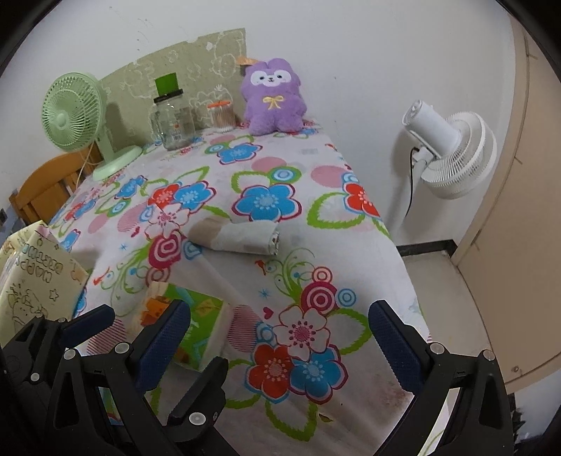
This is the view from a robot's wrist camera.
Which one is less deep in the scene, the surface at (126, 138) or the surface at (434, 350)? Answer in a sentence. The surface at (434, 350) sits closer.
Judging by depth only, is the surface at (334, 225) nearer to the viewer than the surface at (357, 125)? yep
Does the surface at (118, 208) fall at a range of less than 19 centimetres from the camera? nope
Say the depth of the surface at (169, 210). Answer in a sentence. I'd estimate 26.2 centimetres.
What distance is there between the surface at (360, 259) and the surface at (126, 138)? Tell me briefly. roughly 74.0 centimetres
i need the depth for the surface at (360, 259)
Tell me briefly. 18.4 centimetres, roughly.
